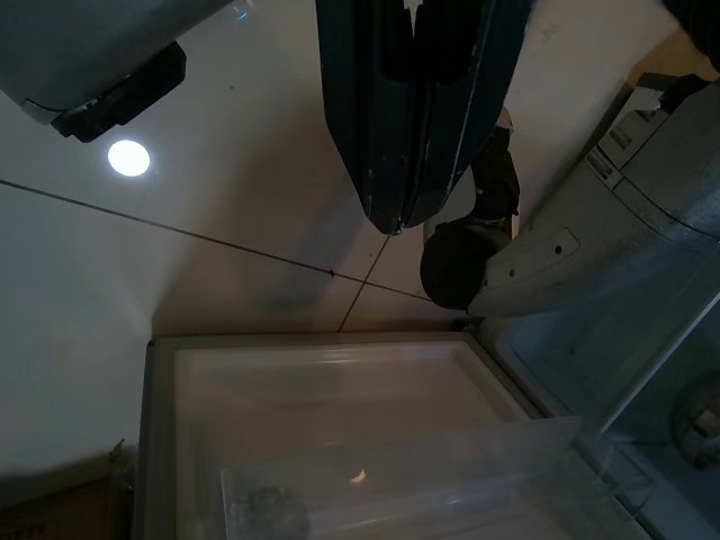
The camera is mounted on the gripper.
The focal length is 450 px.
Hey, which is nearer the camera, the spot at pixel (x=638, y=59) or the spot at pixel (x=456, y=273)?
the spot at pixel (x=456, y=273)
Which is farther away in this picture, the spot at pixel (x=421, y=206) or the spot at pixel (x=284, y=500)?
the spot at pixel (x=284, y=500)
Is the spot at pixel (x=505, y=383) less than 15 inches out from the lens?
nope
